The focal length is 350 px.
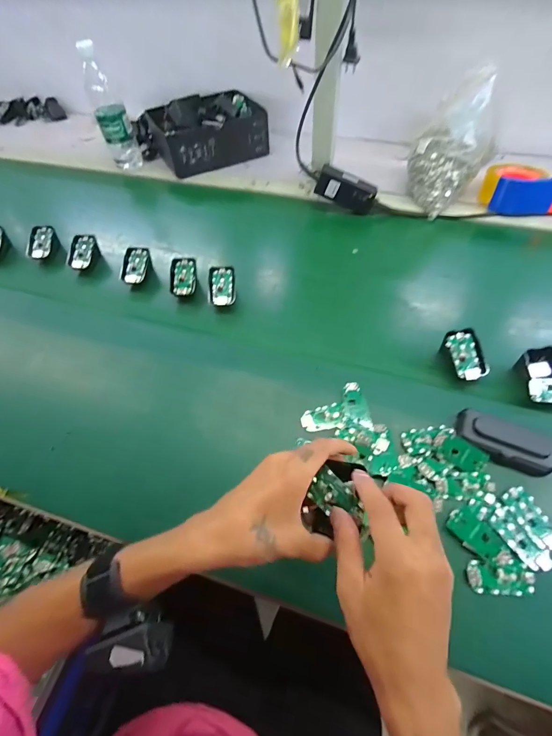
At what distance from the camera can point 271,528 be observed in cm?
27.3

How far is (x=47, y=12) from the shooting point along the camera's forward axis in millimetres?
1024

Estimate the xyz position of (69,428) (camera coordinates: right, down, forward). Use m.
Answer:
(-0.300, 0.087, 0.505)

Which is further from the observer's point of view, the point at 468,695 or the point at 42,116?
the point at 42,116

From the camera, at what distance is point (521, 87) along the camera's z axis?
117.8cm

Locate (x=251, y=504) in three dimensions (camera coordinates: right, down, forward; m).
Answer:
(-0.019, 0.109, 0.277)

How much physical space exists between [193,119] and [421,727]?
1.035 meters

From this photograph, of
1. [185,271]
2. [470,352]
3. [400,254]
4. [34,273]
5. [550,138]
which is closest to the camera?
[470,352]

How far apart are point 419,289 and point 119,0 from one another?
1262mm

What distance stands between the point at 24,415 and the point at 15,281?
1.009ft

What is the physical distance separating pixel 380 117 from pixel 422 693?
1181mm

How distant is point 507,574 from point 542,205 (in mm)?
658

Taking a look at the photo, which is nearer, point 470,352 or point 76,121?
point 470,352

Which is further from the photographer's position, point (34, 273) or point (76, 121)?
point (76, 121)

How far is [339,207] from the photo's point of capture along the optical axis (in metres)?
0.727

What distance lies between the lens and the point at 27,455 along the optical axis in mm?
482

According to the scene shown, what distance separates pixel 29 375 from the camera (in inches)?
21.14

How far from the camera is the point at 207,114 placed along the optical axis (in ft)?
2.691

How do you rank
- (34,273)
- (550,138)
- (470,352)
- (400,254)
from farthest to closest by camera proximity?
(550,138)
(400,254)
(34,273)
(470,352)

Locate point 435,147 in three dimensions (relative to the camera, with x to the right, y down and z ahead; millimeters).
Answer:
(301, -417, 656)

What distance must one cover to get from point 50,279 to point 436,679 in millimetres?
784

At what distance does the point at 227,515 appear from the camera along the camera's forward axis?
28.0 cm

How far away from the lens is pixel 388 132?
0.978 meters
